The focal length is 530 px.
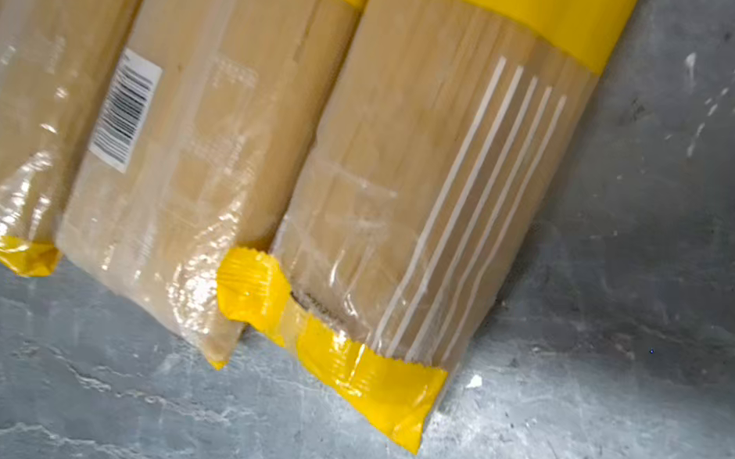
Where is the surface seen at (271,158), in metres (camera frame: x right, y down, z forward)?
(-0.031, -0.023, 0.189)

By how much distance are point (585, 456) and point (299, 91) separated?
0.149 m

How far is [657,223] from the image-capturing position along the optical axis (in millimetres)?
154

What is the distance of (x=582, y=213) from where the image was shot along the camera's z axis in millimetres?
165

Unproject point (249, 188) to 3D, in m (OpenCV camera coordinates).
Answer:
(-0.038, -0.014, 0.191)

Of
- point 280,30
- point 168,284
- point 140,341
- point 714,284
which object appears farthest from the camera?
point 140,341

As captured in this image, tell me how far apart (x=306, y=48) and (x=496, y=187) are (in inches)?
3.13

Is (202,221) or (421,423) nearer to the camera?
(421,423)

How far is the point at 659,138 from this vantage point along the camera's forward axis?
0.153 metres

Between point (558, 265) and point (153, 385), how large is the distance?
0.561ft

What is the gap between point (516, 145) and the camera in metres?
0.148

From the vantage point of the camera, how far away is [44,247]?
0.792 ft

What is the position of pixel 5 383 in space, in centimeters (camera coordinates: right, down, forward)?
(-15.6, 6.3, 27.5)

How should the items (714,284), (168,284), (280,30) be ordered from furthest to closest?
(168,284), (280,30), (714,284)

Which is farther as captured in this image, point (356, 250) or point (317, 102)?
point (317, 102)

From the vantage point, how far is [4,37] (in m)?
0.229

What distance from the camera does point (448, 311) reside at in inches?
6.11

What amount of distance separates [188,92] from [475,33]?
4.11 inches

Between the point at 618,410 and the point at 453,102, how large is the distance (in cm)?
10.6

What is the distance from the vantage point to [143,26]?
20.9cm

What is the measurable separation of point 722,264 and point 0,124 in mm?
265

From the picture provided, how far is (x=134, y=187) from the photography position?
8.20 inches

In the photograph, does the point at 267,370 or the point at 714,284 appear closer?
the point at 714,284
